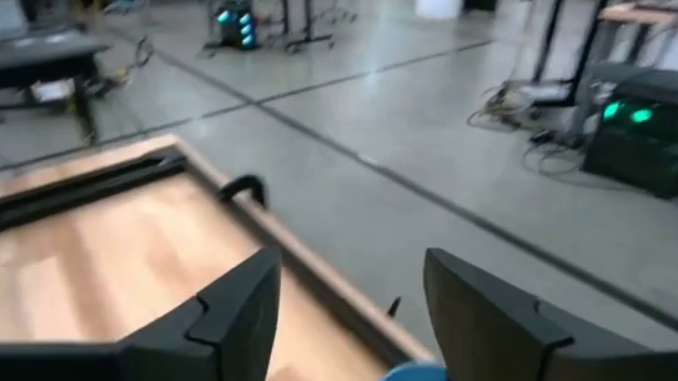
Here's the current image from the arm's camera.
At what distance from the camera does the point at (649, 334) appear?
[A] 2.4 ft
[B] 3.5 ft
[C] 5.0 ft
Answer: C
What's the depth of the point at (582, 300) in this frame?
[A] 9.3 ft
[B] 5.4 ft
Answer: B
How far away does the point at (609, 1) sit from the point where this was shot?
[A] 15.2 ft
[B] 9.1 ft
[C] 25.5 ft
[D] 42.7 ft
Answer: B
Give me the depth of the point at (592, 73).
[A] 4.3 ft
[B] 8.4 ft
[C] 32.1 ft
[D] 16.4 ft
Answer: B
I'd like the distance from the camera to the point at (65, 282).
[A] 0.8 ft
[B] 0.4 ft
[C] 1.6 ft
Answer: C
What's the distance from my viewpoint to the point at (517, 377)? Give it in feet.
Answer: 0.2 ft
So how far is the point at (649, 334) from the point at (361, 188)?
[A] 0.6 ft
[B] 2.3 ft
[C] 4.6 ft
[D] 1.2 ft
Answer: C
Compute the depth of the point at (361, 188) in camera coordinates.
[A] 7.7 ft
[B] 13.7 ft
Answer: A
